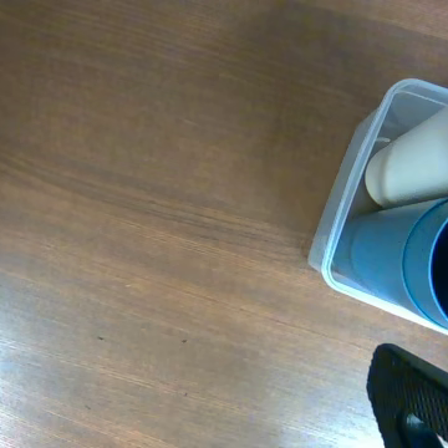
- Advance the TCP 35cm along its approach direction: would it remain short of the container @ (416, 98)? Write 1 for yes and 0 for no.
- 0
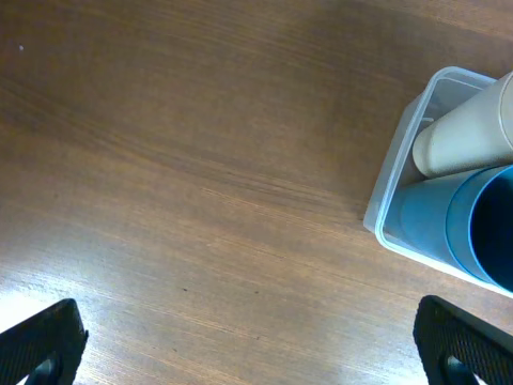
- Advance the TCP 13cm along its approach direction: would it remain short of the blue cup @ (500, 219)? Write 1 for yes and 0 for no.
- 1
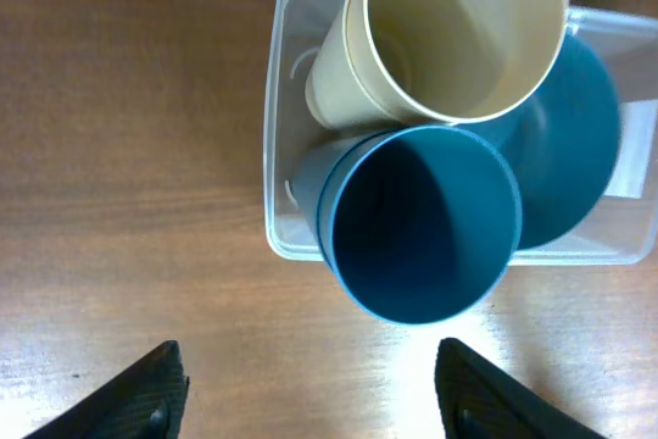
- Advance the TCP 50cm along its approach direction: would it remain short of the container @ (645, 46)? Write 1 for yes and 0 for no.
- 0
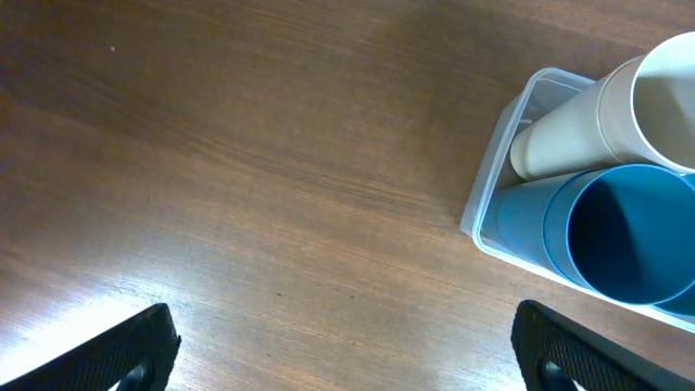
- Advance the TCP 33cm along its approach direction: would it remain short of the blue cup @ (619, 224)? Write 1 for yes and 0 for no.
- 0
